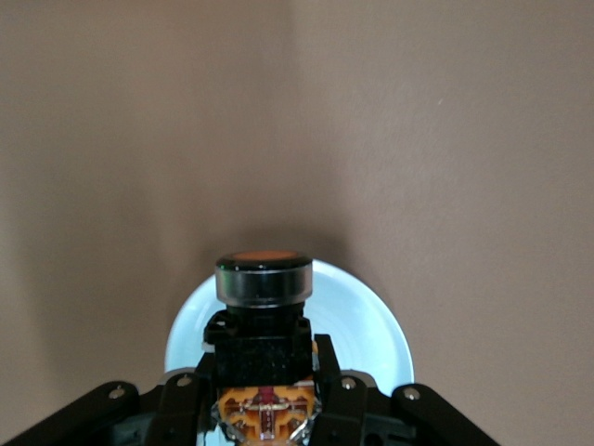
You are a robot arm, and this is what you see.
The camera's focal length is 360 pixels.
[INFO] distance from the spot at (x=345, y=163) to the blue plate seen at (x=371, y=325): 121 millimeters
[INFO] range the spot at (x=82, y=32) to the spot at (x=189, y=272): 204 millimeters
[INFO] the spot at (x=337, y=164) range from camera: 266 millimeters
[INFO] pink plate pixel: Pink plate not visible
